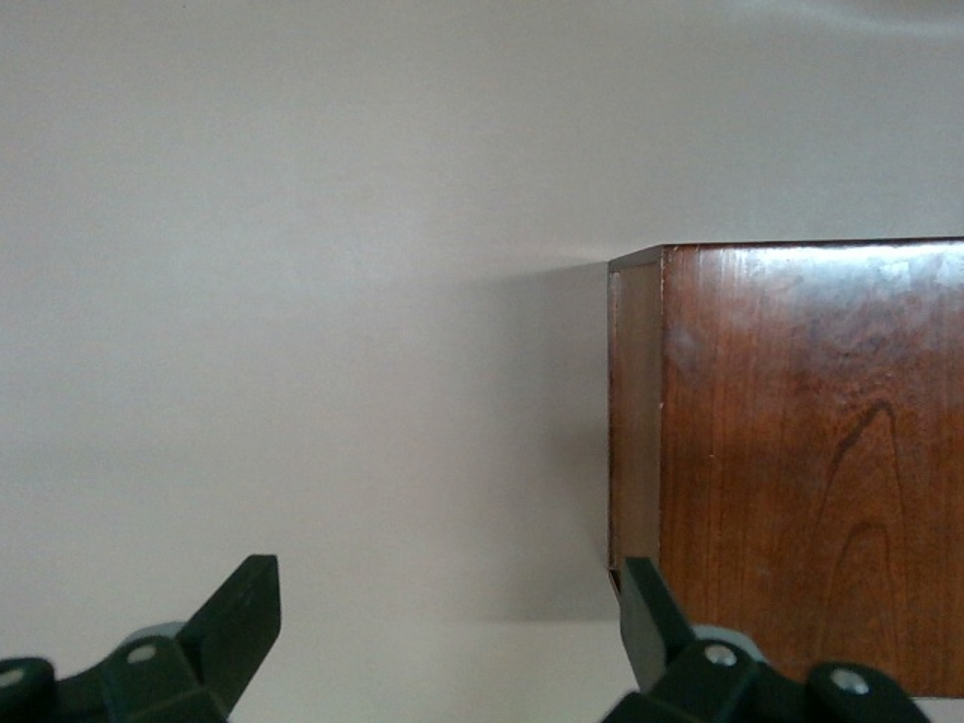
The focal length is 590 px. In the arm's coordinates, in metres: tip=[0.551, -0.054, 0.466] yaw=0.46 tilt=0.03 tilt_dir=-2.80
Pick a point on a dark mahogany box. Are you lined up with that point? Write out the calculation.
Dark mahogany box: pixel (814, 469)
Going straight down, the gripper lands at: (492, 388)
Error right in the image ≈ 0.238 m
Error up in the image ≈ -0.038 m
Image right, in the arm's axes = (cos(yaw), sin(yaw)) = (cos(0.46), sin(0.46)) = (0.896, 0.444)
Image up, in the arm's axes = (-sin(yaw), cos(yaw)) = (-0.444, 0.896)
Move = error right × image right + error up × image up = 0.238 × (0.896, 0.444) + (-0.038) × (-0.444, 0.896) = (0.230, 0.072) m
Target = tip + move = (0.551, -0.054) + (0.230, 0.072) = (0.781, 0.018) m
Distance to move = √(0.230² + 0.072²) = 0.241 m
Lined up (within 0.02 m)? 0.241 ≥ 0.02, so no
